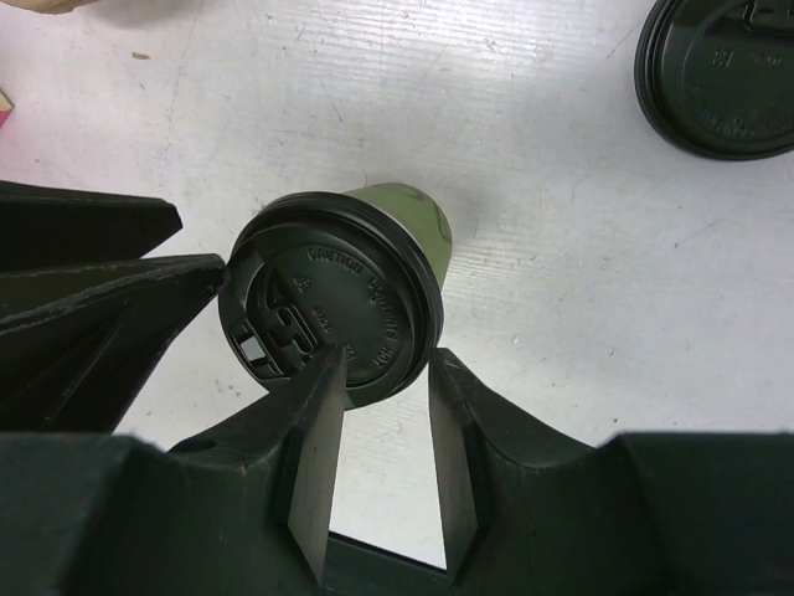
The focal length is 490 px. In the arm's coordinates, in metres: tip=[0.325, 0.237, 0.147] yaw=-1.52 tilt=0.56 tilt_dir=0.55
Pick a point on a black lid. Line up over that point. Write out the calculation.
Black lid: at (715, 58)
Spot straight below the gripper: (406, 323)
Offset right in the image: about 0.104 m
Offset up in the image: about 0.090 m
Image right, in the arm's axes = (cos(yaw), sin(yaw)) = (cos(-1.52), sin(-1.52)) = (0.051, -0.999)
Image up, in the arm's axes = (-sin(yaw), cos(yaw)) = (0.999, 0.051)
Move = offset right * image right + offset up * image up = 0.104 * (0.051, -0.999) + 0.090 * (0.999, 0.051) = (0.095, -0.099) m
New position = tip + move = (0.325, 0.237) + (0.095, -0.099) = (0.420, 0.138) m
Length of the move = sqrt(0.095^2 + (-0.099)^2) = 0.137 m
Lined up to begin with (within 0.02 m)? 0.137 >= 0.02, so no
